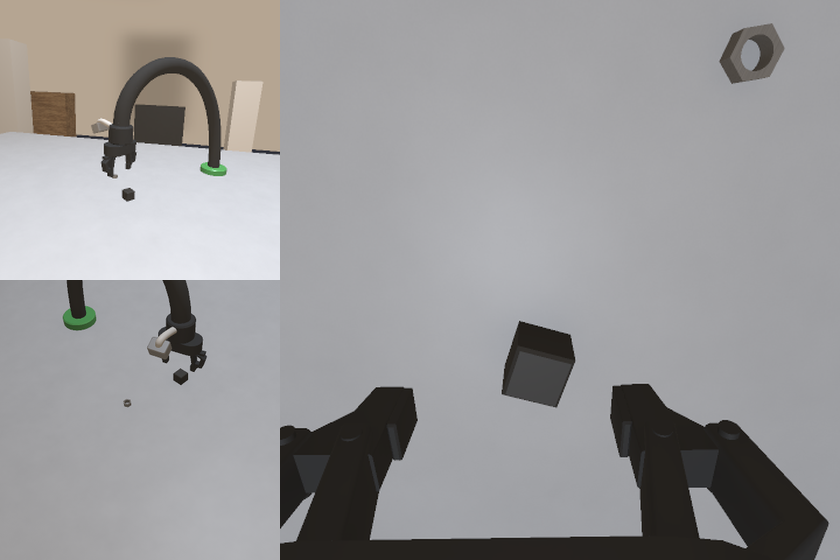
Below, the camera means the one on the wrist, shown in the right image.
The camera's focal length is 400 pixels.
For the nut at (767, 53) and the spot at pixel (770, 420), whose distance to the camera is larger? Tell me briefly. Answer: The spot at pixel (770, 420) is deeper.
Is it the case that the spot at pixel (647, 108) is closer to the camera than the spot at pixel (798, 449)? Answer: yes
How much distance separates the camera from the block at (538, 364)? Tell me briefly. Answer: About 6.2 inches from the camera.
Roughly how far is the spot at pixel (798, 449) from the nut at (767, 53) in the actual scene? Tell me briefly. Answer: Straight line: 7.6 inches.
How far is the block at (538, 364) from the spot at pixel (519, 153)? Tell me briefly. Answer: The distance is about 3.3 inches.
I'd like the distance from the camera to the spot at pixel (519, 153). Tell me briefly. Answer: 5.9 inches from the camera.
